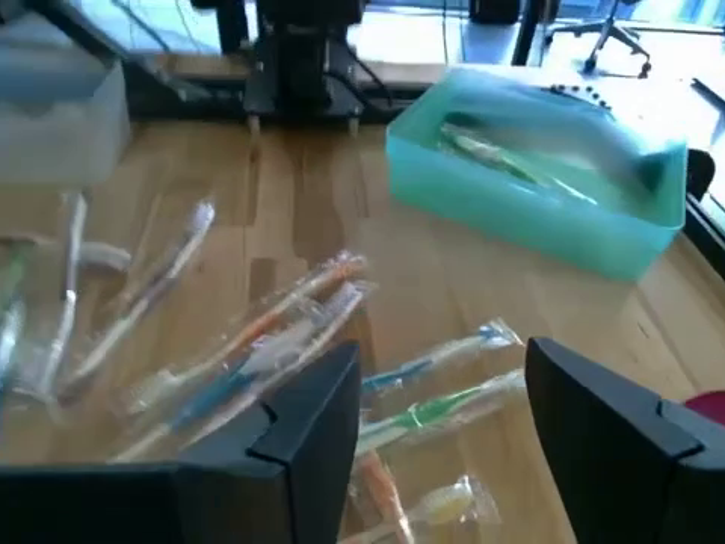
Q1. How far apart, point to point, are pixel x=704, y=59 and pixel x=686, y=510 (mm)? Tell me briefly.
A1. roughly 4043 mm

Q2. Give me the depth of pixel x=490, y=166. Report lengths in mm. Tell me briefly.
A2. About 503 mm.

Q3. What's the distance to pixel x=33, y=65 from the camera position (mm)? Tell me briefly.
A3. About 492 mm from the camera.

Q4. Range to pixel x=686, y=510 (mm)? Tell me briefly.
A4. The depth is 53 mm.

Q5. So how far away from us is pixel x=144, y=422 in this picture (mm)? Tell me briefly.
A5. I'd say 294 mm.

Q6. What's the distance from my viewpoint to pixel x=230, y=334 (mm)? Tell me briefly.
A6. I'd estimate 341 mm.

